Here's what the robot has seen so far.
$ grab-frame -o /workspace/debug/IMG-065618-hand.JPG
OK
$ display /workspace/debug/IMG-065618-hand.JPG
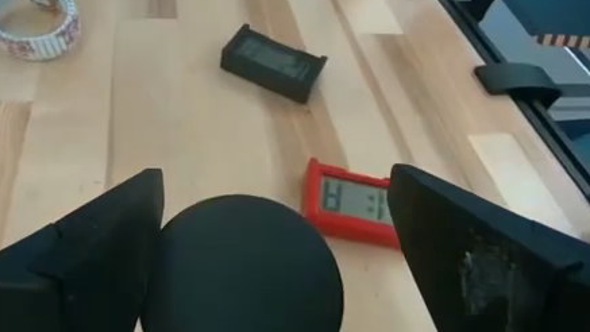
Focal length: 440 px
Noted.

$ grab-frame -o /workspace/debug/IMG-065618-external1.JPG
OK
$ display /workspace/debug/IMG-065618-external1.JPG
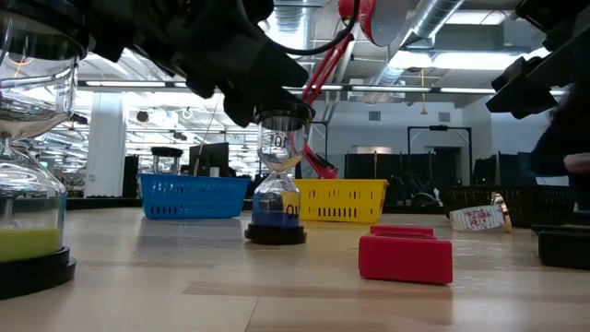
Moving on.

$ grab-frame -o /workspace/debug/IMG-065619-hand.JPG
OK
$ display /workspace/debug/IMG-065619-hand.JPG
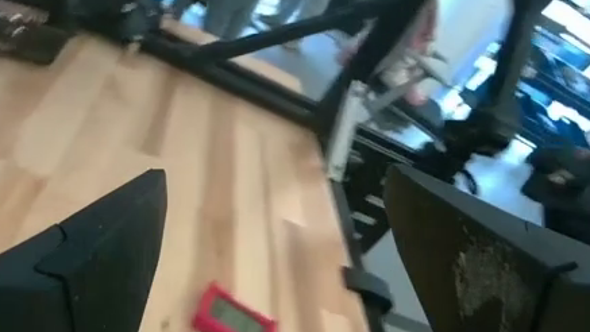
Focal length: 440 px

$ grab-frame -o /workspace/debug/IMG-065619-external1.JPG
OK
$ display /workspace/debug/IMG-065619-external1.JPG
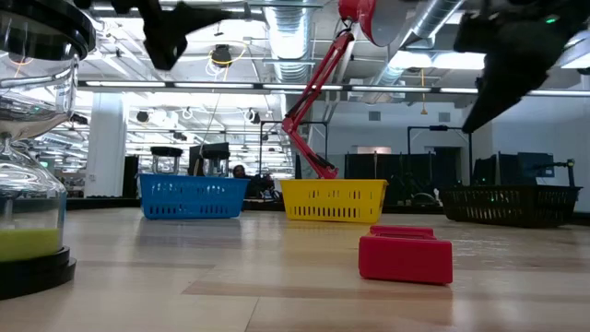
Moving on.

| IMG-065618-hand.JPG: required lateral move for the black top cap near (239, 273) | left |
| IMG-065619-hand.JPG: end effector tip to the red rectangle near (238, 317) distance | 26.7 cm |
